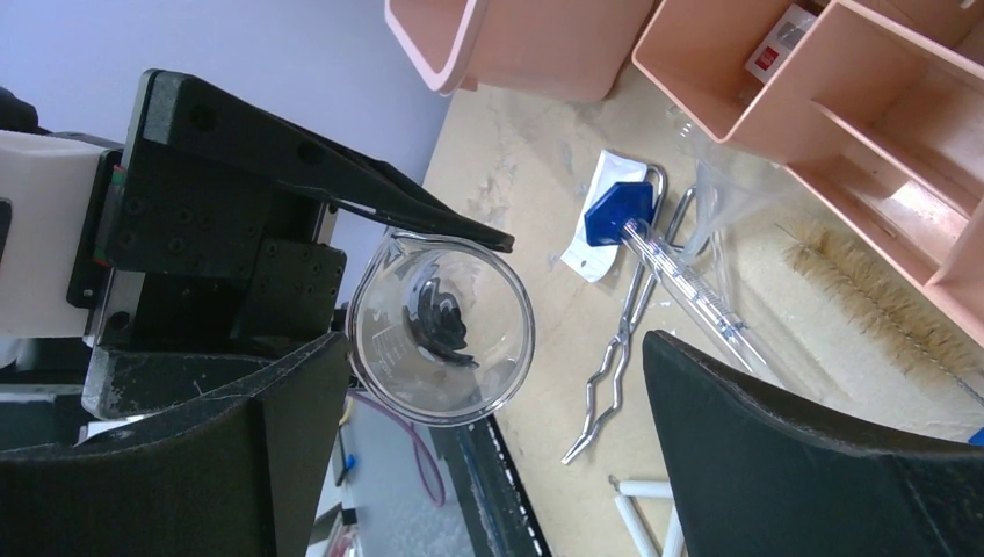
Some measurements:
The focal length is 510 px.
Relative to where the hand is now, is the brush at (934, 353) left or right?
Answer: right
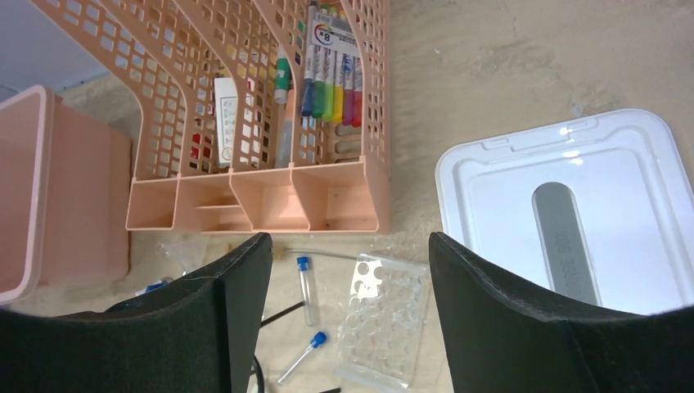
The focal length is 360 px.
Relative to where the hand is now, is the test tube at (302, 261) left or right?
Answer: left
